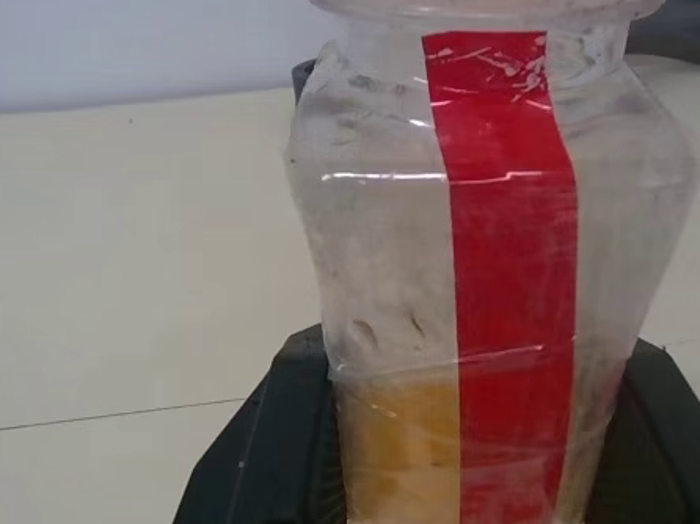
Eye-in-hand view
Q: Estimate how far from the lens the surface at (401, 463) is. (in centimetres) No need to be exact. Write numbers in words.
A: Seven centimetres.
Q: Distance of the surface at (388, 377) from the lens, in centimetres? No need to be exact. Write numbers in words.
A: Seven centimetres.
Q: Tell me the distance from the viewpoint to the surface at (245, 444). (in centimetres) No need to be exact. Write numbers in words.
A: Six centimetres.
